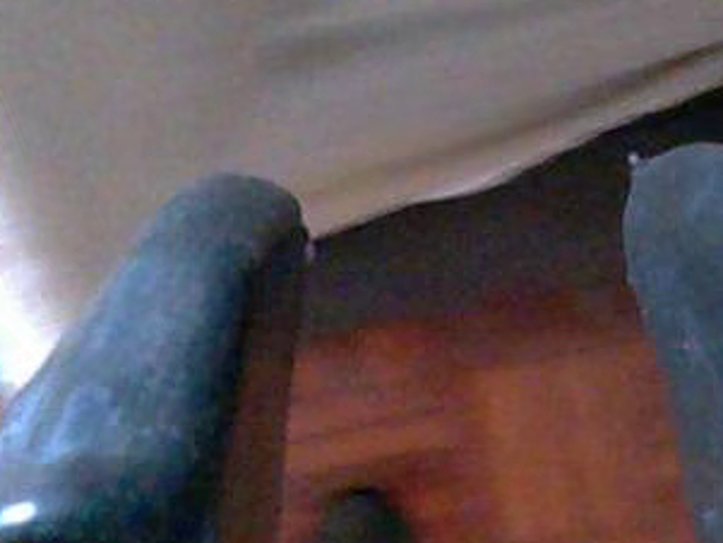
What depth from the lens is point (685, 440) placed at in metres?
0.080

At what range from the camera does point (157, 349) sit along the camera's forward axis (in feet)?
0.209

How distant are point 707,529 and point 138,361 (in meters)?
0.046

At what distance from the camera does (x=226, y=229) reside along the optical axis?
7.7 cm

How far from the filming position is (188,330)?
0.066 m

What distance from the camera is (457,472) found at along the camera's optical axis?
26.16 inches

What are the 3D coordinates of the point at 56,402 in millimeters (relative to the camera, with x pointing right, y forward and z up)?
(-19, 62, -8)

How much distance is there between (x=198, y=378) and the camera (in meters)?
0.063

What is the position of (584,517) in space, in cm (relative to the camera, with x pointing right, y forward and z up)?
(15.4, 64.9, -17.1)

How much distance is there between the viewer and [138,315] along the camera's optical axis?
2.61 inches

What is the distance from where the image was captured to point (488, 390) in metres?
0.663

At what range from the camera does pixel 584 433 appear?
0.651 meters

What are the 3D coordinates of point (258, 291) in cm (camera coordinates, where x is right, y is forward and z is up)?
(-0.8, 7.3, -0.2)
